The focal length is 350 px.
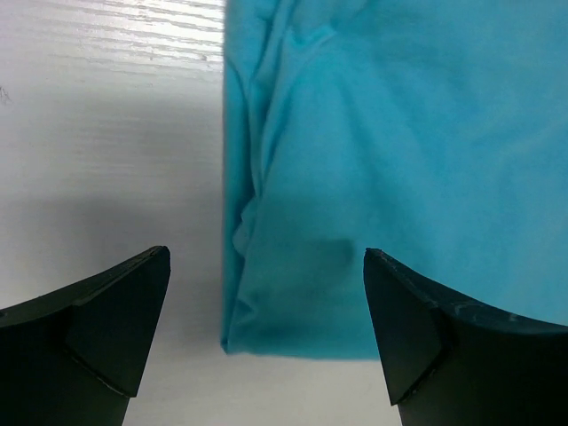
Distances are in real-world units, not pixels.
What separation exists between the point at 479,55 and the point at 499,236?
108 mm

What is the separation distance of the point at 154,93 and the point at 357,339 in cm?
17.0

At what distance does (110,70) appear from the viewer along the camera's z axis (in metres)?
0.14

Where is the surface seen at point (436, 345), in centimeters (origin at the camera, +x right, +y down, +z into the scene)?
(3.7, 3.0, 8.0)

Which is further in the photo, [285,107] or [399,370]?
[285,107]

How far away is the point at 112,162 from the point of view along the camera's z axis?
0.16m

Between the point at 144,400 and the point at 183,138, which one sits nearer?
the point at 183,138

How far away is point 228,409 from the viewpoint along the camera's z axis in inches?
8.88

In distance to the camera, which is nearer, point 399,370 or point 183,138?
point 399,370

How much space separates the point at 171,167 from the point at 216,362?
4.77 inches

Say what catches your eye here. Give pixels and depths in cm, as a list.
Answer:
- turquoise t-shirt [390,133]: 17.2 cm

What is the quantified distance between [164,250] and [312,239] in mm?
73

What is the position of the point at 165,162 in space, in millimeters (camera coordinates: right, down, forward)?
(-52, -25, 162)

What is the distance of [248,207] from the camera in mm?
172

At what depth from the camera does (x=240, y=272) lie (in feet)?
0.61

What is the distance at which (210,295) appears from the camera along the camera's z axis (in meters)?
0.19

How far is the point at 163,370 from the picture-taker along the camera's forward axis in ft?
0.66

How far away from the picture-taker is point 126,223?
0.17 m
